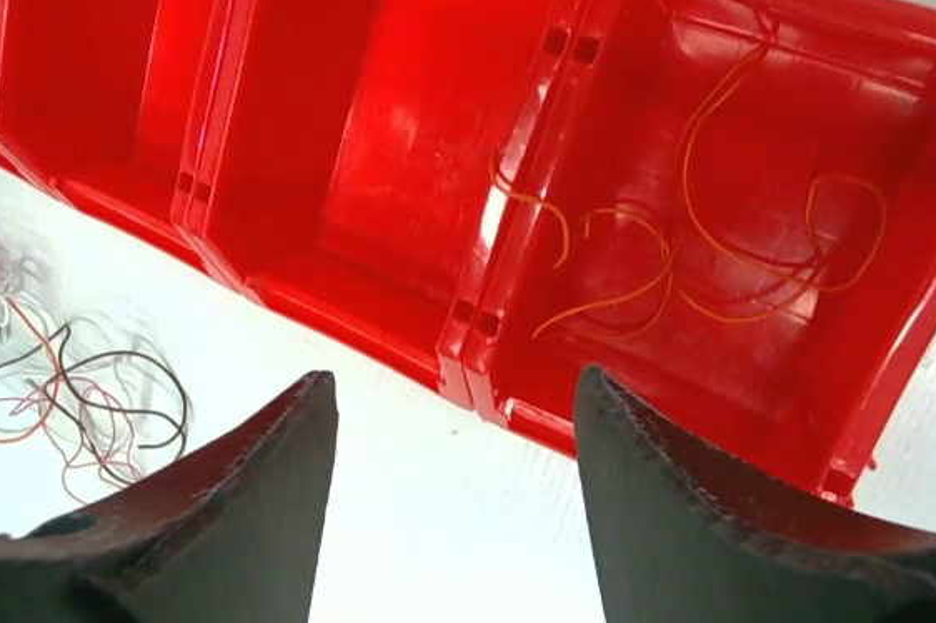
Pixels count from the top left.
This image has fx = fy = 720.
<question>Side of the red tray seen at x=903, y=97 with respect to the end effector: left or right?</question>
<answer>Right.</answer>
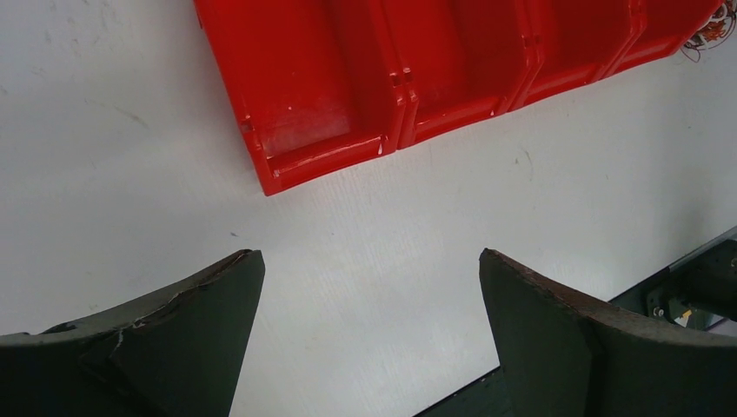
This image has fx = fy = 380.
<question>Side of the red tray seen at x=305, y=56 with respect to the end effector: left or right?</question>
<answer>Left.</answer>
